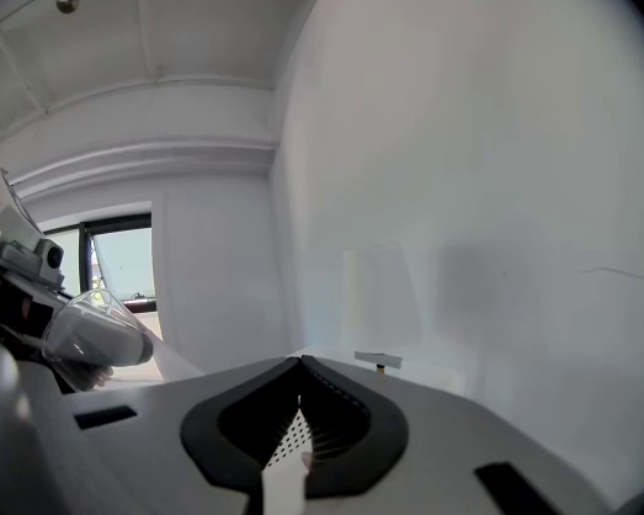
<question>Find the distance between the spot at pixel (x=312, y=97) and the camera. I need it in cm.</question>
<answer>approx. 74 cm</answer>
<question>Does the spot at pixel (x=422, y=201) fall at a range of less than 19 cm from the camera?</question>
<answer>no</answer>
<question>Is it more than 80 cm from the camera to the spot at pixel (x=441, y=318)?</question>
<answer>no</answer>
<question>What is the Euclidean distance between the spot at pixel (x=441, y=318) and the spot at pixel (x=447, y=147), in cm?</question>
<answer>approx. 35 cm</answer>
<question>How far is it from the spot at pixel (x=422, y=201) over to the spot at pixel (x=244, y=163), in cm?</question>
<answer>approx. 145 cm</answer>
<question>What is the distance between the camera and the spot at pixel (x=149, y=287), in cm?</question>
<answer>approx. 128 cm</answer>
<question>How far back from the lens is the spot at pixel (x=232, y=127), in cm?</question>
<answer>approx. 138 cm</answer>
